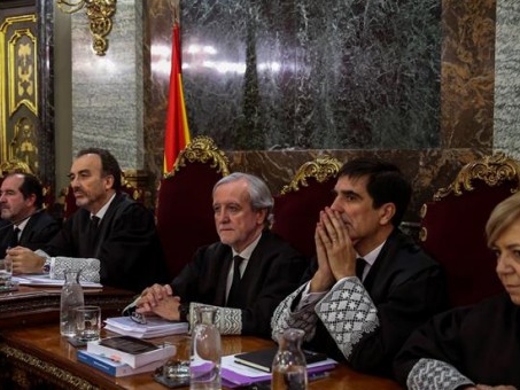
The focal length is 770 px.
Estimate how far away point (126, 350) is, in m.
2.12
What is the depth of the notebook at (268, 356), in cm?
206.1
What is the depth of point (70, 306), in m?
2.52
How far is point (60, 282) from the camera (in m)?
3.11
